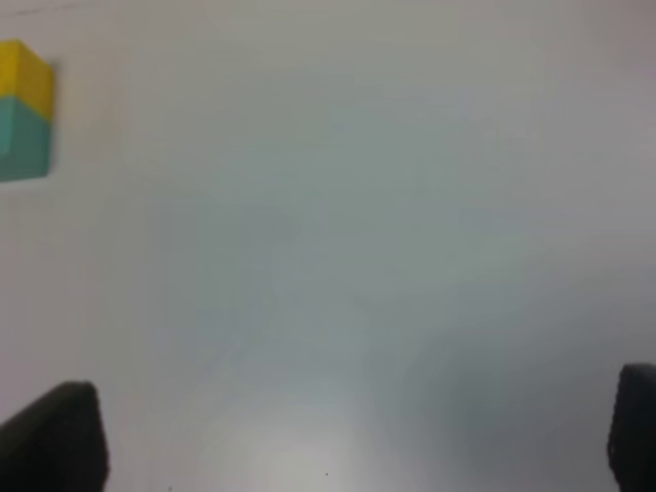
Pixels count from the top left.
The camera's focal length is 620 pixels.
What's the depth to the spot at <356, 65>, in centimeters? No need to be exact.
40 cm
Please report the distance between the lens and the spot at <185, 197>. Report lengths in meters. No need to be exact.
0.39 m
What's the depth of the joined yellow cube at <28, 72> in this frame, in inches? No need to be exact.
16 in
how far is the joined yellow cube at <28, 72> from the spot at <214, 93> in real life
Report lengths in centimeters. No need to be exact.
12 cm
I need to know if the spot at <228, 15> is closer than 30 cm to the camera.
no
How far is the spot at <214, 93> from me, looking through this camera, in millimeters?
407 mm
